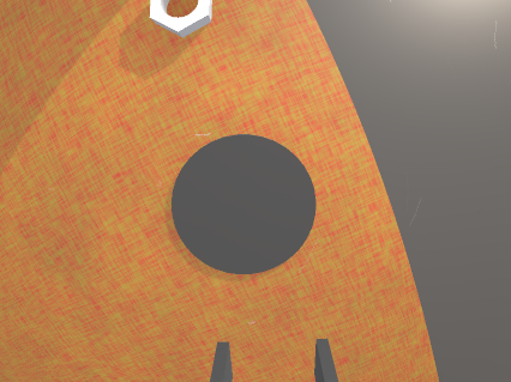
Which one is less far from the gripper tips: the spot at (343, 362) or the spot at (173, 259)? spot at (173, 259)
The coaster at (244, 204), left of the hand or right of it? left
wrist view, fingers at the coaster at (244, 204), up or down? up
